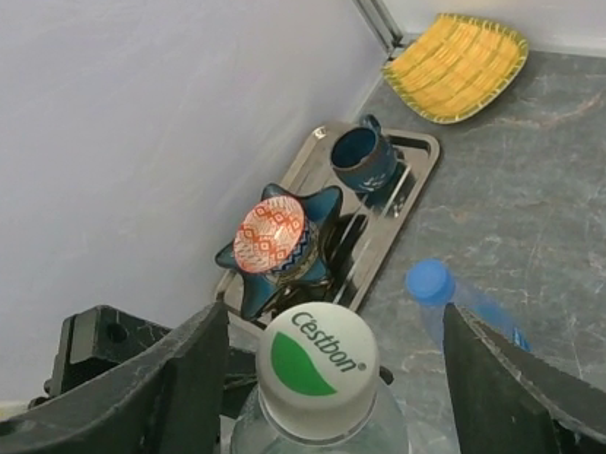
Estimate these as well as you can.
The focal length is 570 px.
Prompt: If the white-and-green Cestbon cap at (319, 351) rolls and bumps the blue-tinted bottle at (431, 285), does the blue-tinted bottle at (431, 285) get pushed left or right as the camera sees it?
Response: right

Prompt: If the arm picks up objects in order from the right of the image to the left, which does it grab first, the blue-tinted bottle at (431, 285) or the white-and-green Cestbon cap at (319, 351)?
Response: the blue-tinted bottle

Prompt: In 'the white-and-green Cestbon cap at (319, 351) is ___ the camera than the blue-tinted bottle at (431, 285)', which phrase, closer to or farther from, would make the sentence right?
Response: closer to

